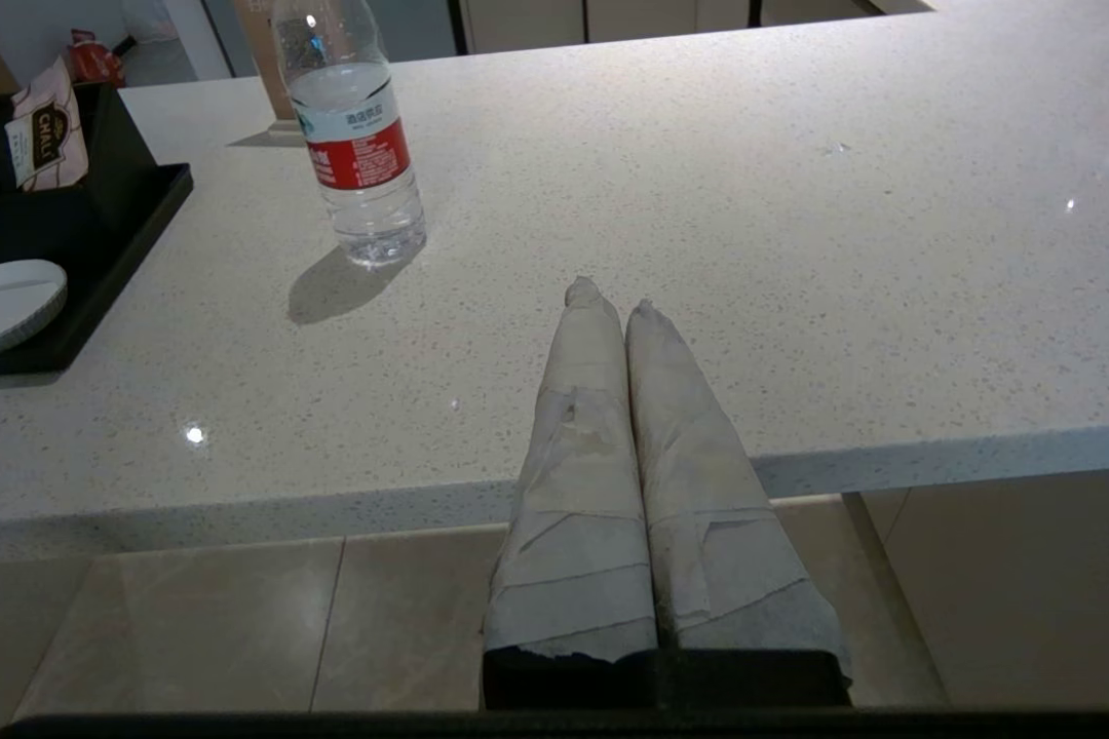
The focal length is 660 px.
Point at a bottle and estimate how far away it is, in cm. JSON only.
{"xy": [358, 144], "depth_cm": 40.9}
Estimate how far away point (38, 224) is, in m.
0.46
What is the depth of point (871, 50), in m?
0.67
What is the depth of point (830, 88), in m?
0.62
